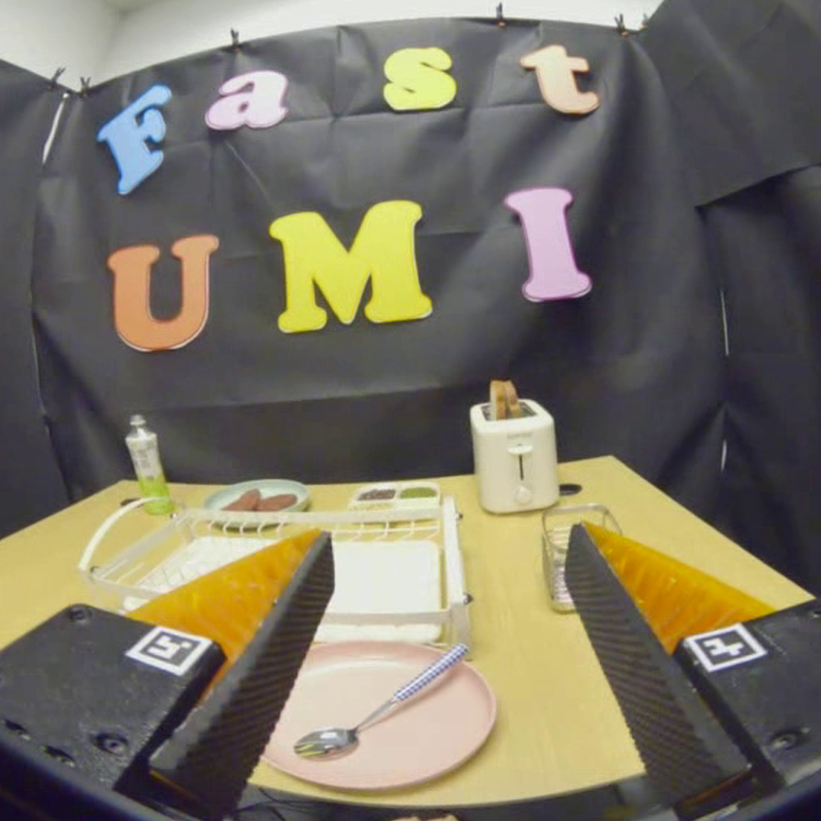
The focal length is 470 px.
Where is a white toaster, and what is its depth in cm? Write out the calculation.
Pixel: (517, 453)
Edge pixels: (473, 460), (556, 452)
Apparent span = √((556 − 473)² + (460 − 452)²) = 83 px
Real span ≈ 12.2 cm
Distance from the camera = focal length × real span / apparent span = 470 × 12.2 / 83 = 69.1 cm
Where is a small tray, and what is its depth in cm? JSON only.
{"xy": [396, 494], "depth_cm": 76.2}
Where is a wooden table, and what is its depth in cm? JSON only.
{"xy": [549, 673], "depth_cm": 28.3}
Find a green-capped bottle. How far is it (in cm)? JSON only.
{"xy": [147, 465], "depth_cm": 67.5}
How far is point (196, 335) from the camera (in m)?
0.94
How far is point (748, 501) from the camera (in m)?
0.87
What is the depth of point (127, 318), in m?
0.91
